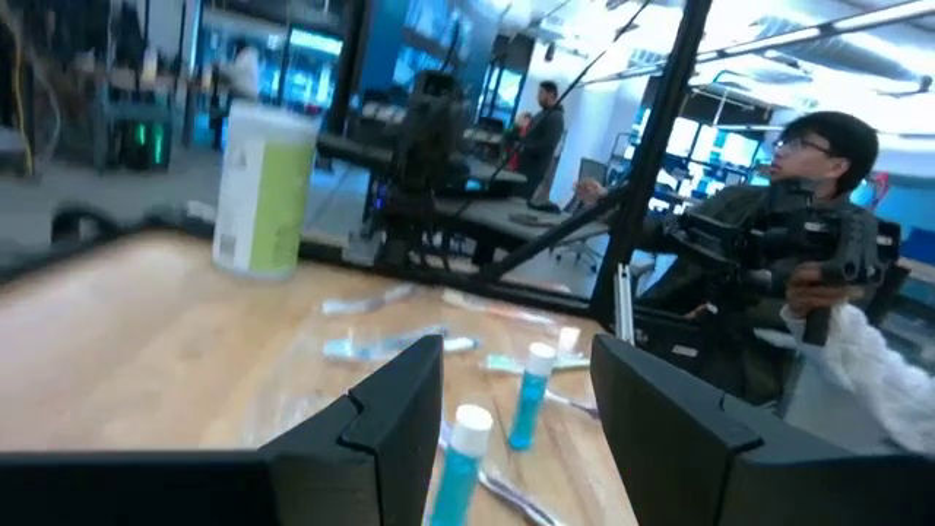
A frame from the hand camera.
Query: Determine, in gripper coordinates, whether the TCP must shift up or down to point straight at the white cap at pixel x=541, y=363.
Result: down
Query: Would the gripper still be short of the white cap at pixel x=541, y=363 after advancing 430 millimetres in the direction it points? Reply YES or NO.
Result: NO
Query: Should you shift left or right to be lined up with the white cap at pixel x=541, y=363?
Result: right
